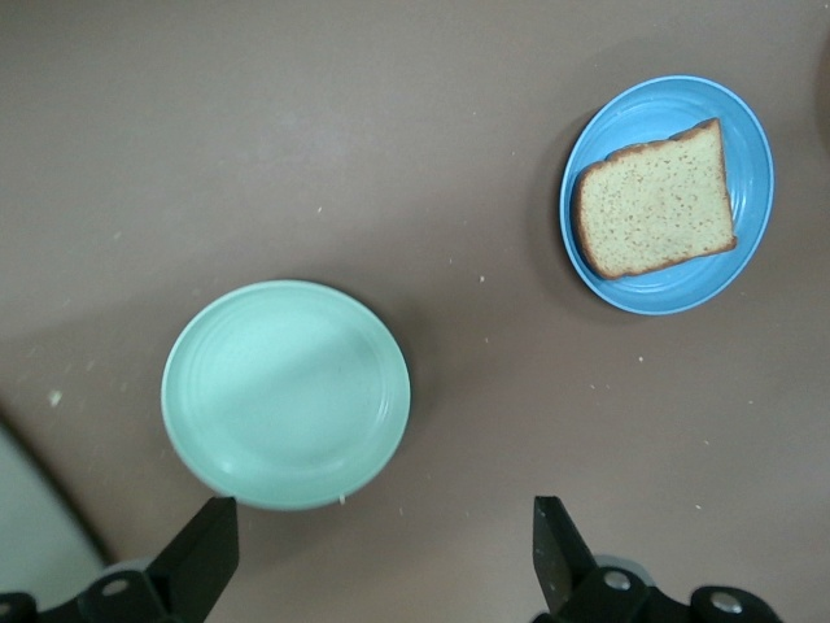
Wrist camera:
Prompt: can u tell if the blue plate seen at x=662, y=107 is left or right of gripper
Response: Right!

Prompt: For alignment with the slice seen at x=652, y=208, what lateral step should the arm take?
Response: It's 20.8 cm right.

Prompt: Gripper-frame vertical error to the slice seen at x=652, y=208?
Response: Move 13.1 cm up.

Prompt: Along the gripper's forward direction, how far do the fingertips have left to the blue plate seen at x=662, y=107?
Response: 27.7 cm along the approach axis.

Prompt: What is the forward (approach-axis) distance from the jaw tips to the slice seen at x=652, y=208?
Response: 27.1 cm along the approach axis.

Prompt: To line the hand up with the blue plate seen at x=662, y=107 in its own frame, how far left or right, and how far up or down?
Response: You'd move 21.5 cm right and 21.6 cm up.

